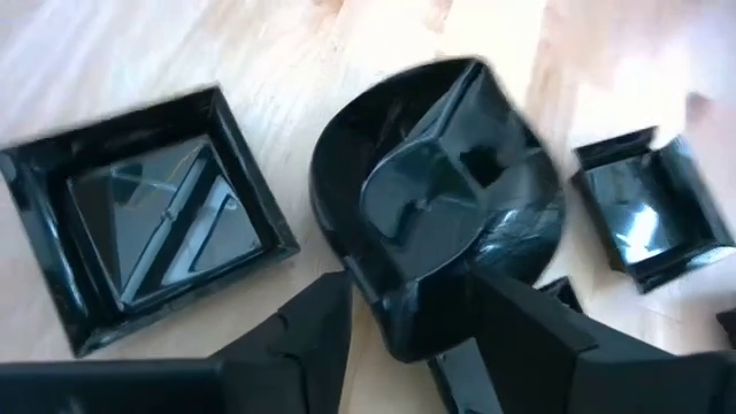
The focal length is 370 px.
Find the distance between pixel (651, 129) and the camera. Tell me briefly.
The camera sees pixel (651, 129) at a depth of 154 millimetres.
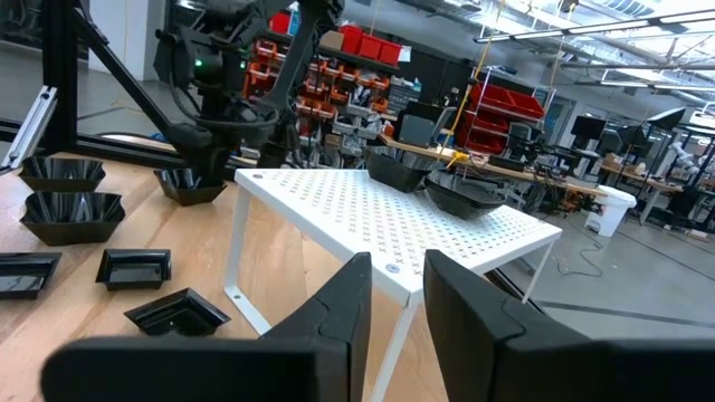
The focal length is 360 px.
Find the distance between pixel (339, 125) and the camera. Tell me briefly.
The camera sees pixel (339, 125) at a depth of 2449 millimetres.
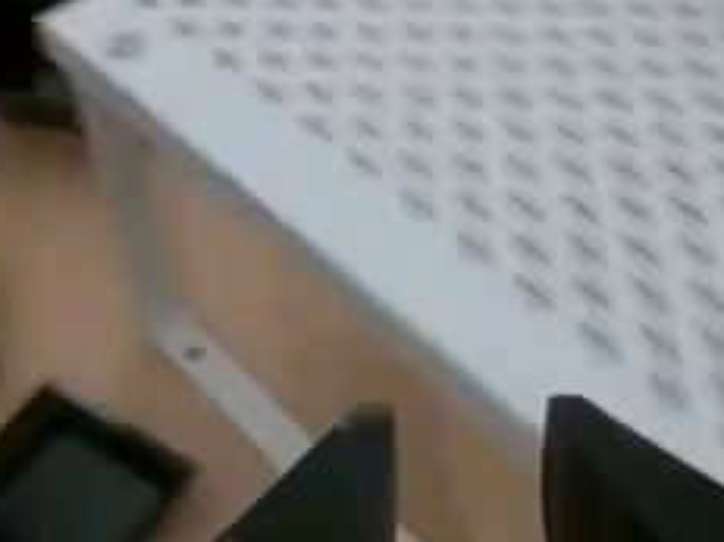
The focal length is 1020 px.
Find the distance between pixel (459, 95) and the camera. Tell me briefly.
The camera sees pixel (459, 95) at a depth of 234 millimetres.
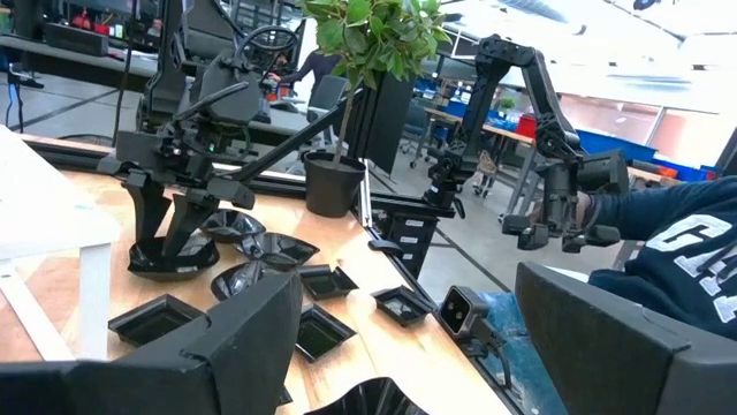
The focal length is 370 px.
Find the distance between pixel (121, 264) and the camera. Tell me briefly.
The camera sees pixel (121, 264) at a depth of 401 millimetres.
